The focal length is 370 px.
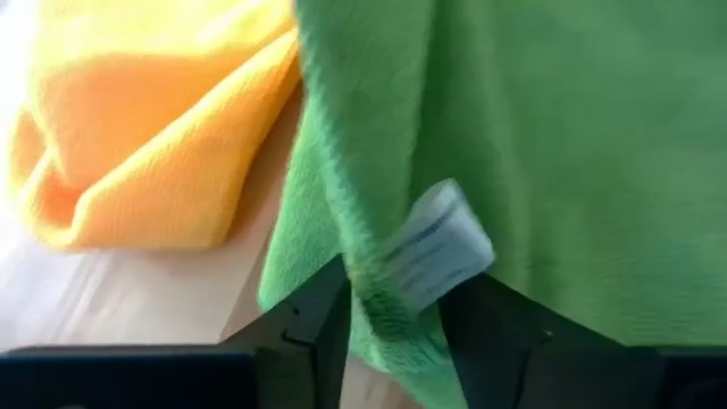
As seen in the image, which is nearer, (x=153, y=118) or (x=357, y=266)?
(x=357, y=266)

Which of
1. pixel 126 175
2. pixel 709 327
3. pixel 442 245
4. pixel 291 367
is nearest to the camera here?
pixel 291 367

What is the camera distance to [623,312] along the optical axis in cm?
11.3

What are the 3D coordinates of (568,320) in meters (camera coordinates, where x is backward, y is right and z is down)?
(-0.066, 0.037, 0.021)

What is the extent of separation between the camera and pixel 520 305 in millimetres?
72

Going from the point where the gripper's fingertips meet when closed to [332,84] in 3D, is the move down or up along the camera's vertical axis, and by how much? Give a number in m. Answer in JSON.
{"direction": "up", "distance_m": 0.048}

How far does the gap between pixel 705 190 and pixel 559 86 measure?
5.6 centimetres

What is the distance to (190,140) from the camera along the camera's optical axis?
0.141m

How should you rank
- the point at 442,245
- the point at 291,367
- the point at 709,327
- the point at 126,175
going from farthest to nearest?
the point at 126,175
the point at 709,327
the point at 442,245
the point at 291,367

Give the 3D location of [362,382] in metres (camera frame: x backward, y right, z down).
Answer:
(-0.129, -0.001, 0.062)

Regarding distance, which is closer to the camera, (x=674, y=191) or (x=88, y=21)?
(x=674, y=191)

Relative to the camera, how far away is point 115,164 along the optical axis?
0.148 metres

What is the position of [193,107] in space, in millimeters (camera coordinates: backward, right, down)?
(-147, -69, -40)

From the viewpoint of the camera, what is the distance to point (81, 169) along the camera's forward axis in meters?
0.147

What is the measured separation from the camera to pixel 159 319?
15.4cm

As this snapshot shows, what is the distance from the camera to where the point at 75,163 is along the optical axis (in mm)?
147

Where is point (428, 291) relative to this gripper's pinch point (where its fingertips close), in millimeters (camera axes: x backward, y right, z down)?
(24, 5, 0)

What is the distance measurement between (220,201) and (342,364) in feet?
0.298

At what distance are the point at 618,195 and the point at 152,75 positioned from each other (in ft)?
0.591

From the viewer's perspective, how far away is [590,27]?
13.3cm

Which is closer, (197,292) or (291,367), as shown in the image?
(291,367)

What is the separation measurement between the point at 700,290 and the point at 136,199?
19.4cm

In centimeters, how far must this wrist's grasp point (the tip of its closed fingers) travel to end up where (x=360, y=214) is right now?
3.2

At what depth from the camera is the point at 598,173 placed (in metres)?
0.123

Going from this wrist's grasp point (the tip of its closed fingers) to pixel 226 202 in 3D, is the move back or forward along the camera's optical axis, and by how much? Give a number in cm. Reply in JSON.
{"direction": "forward", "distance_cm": 3.9}

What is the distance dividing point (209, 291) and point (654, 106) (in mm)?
181
